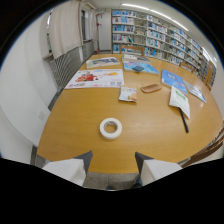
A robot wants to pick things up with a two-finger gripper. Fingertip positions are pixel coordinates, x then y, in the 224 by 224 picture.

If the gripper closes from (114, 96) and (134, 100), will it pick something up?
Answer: No

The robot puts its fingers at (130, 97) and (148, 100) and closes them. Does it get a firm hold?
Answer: No

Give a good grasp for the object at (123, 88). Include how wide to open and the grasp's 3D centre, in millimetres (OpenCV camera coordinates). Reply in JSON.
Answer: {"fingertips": [[118, 92], [138, 94]], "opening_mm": 89, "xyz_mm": [70, -83, 369]}

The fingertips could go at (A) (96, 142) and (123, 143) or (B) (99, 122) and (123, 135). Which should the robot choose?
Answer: B

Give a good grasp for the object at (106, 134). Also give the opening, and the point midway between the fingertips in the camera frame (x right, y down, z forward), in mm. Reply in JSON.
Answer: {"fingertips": [[96, 129], [125, 128]], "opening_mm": 86, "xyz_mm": [-3, 50, 263]}

